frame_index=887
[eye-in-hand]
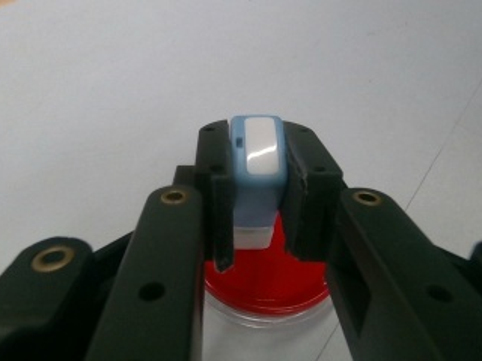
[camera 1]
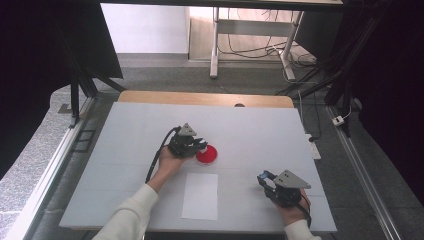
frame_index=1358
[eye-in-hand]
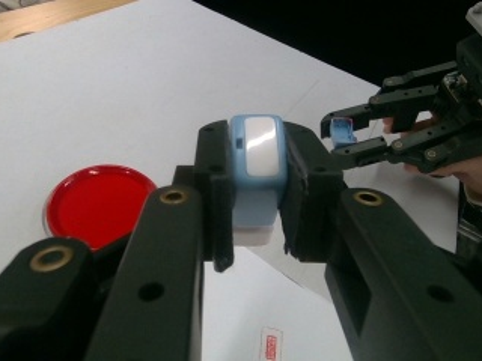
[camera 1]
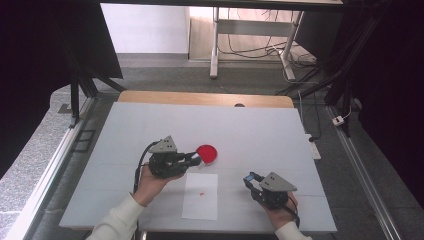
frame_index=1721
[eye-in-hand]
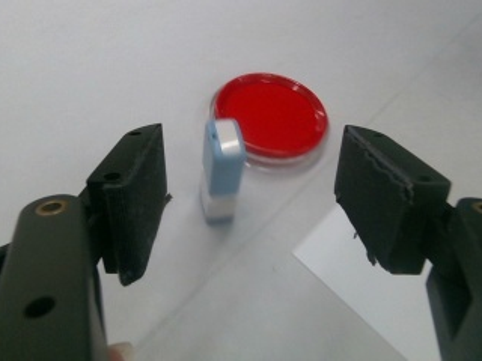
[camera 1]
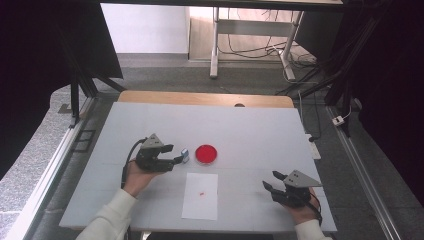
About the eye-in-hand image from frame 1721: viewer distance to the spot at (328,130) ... 217 millimetres
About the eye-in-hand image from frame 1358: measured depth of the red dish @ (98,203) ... 225 millimetres
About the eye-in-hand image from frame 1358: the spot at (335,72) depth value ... 474 millimetres
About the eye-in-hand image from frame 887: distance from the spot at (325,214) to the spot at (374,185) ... 103 millimetres
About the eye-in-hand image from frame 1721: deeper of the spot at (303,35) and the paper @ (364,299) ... the spot at (303,35)
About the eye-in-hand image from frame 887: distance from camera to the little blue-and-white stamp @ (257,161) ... 98 millimetres
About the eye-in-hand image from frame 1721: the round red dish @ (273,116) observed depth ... 215 millimetres
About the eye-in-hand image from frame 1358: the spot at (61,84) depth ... 316 millimetres
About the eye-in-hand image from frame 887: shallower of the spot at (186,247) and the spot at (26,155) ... the spot at (186,247)
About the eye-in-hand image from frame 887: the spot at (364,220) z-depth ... 72 millimetres
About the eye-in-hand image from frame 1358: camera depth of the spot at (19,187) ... 232 millimetres
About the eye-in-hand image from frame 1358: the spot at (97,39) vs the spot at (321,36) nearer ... the spot at (97,39)
